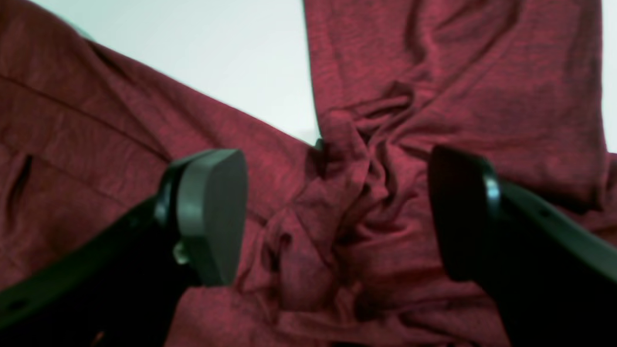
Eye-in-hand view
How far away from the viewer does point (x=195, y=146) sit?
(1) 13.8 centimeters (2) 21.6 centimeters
(2)
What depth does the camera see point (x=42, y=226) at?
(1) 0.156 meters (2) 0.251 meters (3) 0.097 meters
(2)
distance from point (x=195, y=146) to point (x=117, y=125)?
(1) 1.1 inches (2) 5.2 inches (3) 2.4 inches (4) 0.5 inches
(3)
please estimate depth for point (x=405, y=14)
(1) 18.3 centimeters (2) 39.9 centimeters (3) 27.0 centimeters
(1)
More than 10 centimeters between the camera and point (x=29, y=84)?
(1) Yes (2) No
(1)
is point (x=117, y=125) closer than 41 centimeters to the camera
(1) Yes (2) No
(1)
